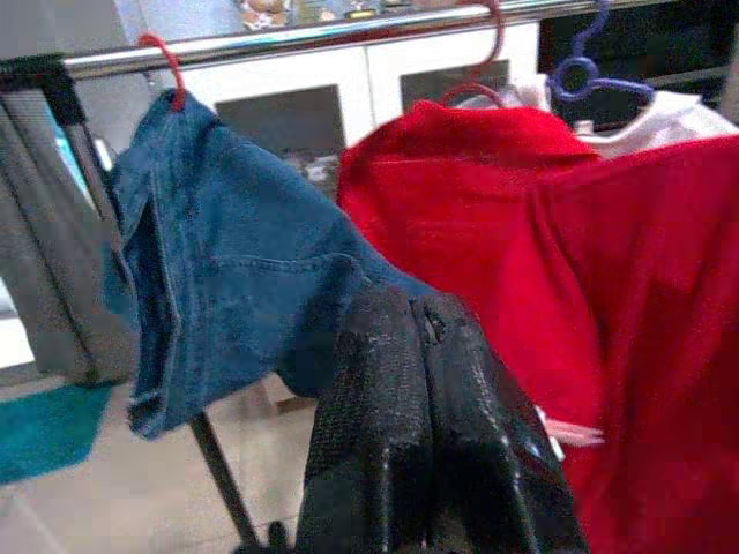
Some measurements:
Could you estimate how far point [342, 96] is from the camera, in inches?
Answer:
roughly 37.9 in
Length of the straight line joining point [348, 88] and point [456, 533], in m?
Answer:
roughly 0.995 m
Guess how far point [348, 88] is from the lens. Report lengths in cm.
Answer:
roughly 95.7 cm
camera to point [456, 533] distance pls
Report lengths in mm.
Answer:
roughly 62 mm
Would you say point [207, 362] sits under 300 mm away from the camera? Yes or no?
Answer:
no
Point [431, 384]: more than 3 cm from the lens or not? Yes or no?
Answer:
yes
